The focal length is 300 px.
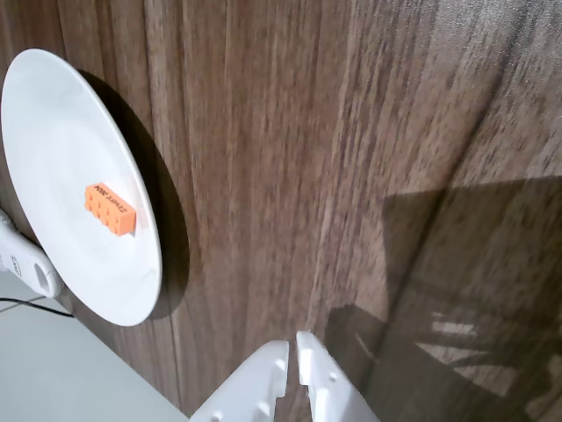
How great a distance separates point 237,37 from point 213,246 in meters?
0.100

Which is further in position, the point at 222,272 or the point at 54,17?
the point at 54,17

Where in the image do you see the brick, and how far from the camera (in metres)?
(111, 209), 0.193 metres

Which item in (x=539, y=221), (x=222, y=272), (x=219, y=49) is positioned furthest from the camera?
(x=222, y=272)

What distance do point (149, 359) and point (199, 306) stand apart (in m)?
0.119

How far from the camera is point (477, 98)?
0.269 ft

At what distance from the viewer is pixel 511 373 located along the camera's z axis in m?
0.098

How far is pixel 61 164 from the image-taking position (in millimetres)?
240

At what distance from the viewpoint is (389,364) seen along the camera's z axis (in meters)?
0.125

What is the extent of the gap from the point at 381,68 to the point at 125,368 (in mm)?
394

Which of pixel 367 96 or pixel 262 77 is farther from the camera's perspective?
pixel 262 77

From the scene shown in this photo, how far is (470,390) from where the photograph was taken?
0.355 ft

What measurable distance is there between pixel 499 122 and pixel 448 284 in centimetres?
5.1

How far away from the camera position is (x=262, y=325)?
0.545 feet

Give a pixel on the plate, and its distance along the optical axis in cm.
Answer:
[54,114], 21.1 cm

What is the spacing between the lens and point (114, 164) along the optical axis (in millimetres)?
187

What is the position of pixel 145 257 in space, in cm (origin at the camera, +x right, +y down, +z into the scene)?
(-7.1, 1.7, 19.6)

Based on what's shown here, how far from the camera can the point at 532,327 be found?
0.296ft

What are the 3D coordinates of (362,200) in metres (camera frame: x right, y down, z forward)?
(0.038, -0.011, 0.110)
